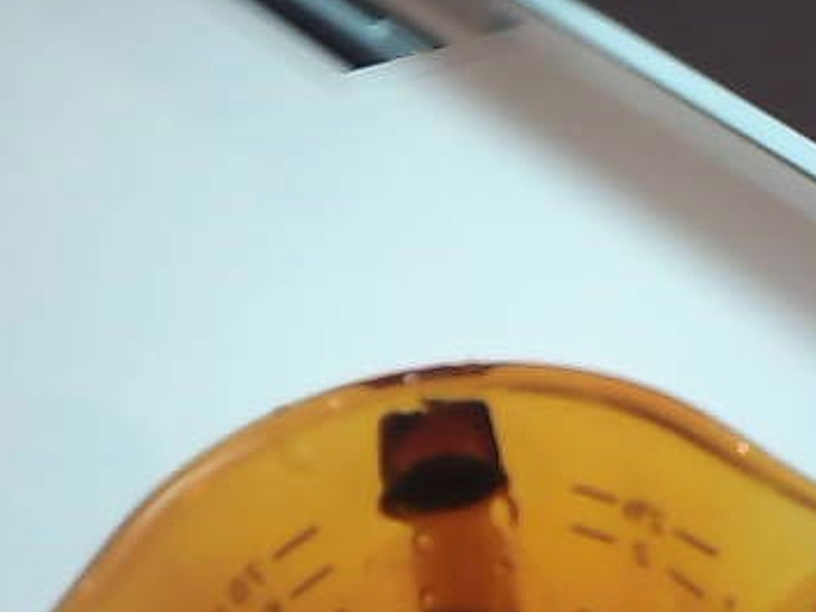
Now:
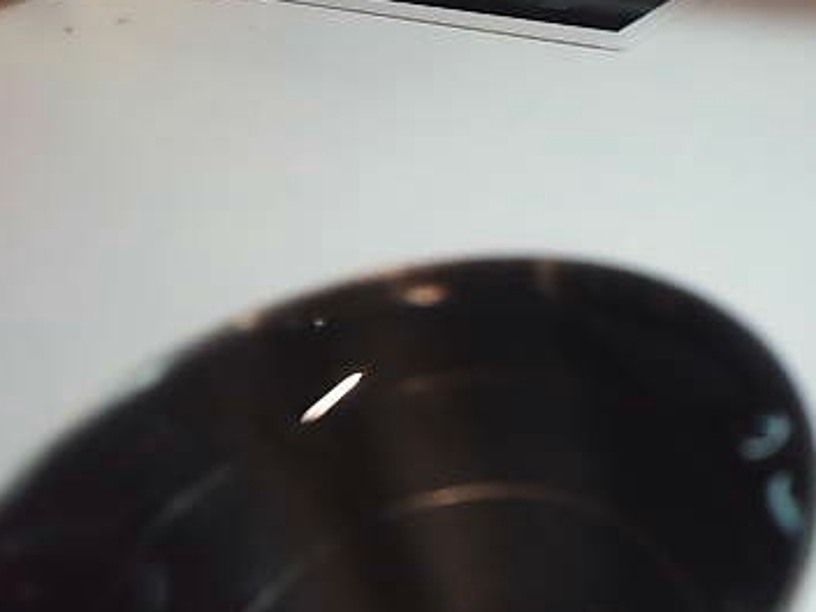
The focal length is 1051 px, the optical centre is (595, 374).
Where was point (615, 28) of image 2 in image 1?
[355, 64]
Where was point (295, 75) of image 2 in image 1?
out of view
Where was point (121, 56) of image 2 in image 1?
out of view
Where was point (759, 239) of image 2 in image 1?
[358, 340]
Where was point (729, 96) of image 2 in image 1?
[408, 181]
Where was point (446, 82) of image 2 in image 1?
[167, 54]
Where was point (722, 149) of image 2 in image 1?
[374, 235]
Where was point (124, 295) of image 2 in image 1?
out of view
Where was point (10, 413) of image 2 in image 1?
out of view
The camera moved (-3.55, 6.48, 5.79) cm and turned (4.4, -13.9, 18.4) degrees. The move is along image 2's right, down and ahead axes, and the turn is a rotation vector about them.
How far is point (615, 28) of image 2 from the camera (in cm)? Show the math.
In image 1: (355, 64)
Lens distortion: small
Corrected for the turn = (355, 64) rotated by (-4.4, 13.9, -18.4) degrees = (544, 205)
Disparity in y = 205 - 28 = 177 px
Pixels from centre = 205 - 374 = -169 px
Depth = (focal length * move down - pixels from centre * move ahead) / disparity = (1051 * 6.48 - (-169) * 5.79) / 177 = (6810.48 - (-978.51)) / 177 = 7788.99 / 177 = 44.0 cm
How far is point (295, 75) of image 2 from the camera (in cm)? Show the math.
In image 1: out of view, so can't triangulate
Depth: about 45.8 cm
